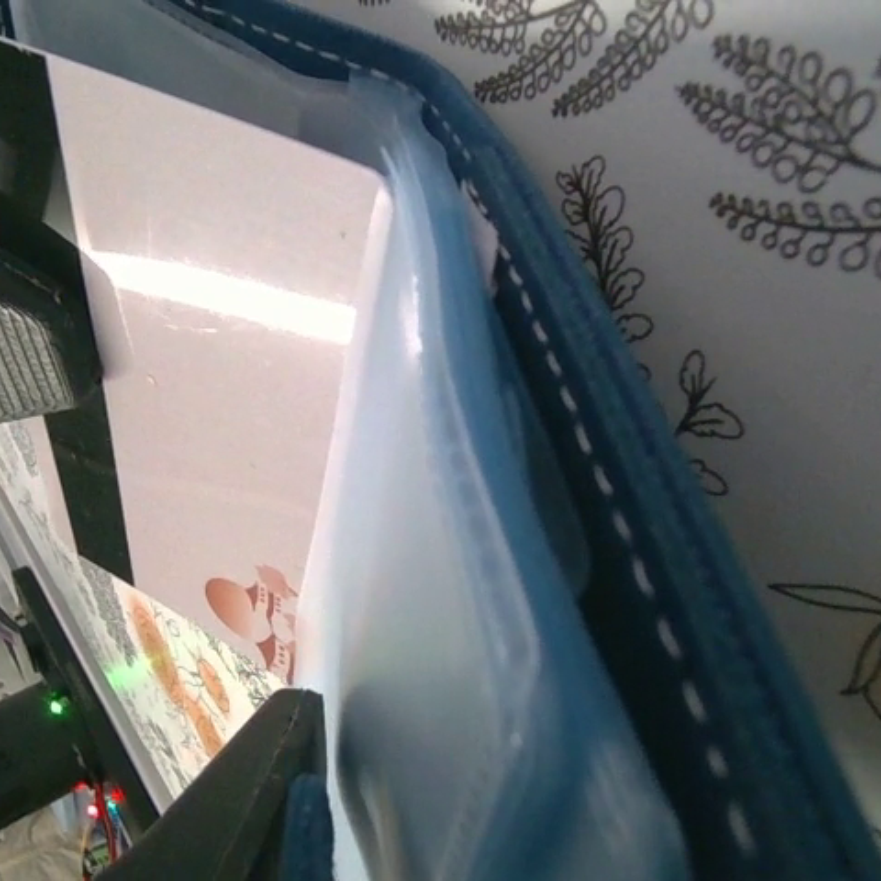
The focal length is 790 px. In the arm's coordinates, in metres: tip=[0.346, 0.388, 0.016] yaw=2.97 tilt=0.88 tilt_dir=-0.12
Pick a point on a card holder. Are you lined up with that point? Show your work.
Card holder: at (738, 751)
Where the gripper would land if it went straight down: (424, 727)
Offset right in the picture ≈ 0.038 m
Offset up in the picture ≈ 0.033 m (measured parallel to the ground, though from here the point appears below the landing spot)
Picture right, in the arm's axes = (cos(yaw), sin(yaw)) = (cos(2.97), sin(2.97)) = (-0.985, 0.171)
Picture up, in the arm's axes = (-sin(yaw), cos(yaw)) = (-0.171, -0.985)
Move = offset right * picture right + offset up * picture up = 0.038 * (-0.985, 0.171) + 0.033 * (-0.171, -0.985) = (-0.043, -0.026) m
New position = tip + move = (0.346, 0.388) + (-0.043, -0.026) = (0.303, 0.362) m
Distance to move = sqrt((-0.043)^2 + (-0.026)^2) = 0.050 m
Lined up (within 0.02 m)? 0.050 >= 0.02, so no
